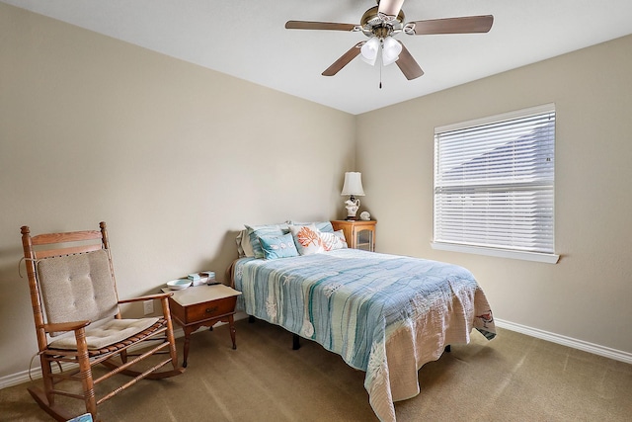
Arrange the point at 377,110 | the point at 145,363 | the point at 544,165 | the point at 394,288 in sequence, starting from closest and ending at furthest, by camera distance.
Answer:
1. the point at 394,288
2. the point at 145,363
3. the point at 544,165
4. the point at 377,110

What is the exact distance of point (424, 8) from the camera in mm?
2045

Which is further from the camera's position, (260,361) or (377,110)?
(377,110)

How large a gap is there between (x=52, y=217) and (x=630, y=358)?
4.57 m

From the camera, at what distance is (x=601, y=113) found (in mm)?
2480

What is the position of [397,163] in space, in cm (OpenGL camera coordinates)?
(108, 63, -396)

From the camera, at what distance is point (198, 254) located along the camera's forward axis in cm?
297

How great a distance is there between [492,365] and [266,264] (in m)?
2.00

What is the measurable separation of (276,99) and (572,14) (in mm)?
2694

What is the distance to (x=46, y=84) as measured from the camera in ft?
7.15

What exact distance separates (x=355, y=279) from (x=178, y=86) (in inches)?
93.7

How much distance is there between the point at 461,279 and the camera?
2.38m

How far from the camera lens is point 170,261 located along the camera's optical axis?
9.13 feet

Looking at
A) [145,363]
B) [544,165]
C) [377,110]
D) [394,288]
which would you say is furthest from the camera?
[377,110]

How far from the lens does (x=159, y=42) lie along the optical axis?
251 centimetres

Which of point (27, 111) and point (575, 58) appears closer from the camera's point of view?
point (27, 111)

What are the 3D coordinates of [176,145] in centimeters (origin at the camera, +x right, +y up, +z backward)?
(-131, 61, -280)

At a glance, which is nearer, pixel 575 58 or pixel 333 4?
pixel 333 4

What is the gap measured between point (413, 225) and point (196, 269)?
259 cm

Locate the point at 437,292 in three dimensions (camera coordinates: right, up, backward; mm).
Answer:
(869, -577, -2131)

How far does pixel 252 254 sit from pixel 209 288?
526mm

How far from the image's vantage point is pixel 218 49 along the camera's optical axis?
263 centimetres

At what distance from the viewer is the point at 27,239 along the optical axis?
188cm
